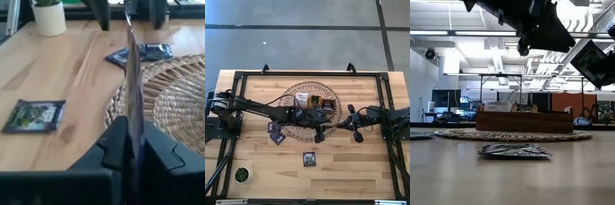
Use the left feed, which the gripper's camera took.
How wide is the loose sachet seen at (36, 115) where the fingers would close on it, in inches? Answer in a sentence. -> The loose sachet seen at (36, 115) has a width of 3.1in.
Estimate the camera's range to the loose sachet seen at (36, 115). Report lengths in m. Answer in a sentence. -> The camera is separated from the loose sachet seen at (36, 115) by 0.312m.
